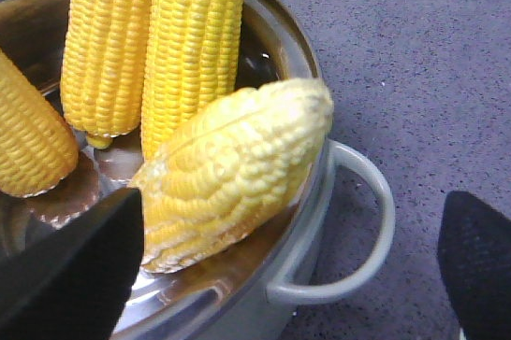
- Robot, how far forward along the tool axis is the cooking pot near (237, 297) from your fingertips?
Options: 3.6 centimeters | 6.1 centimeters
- 3.6 centimeters
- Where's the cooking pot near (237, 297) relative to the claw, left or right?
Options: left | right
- left
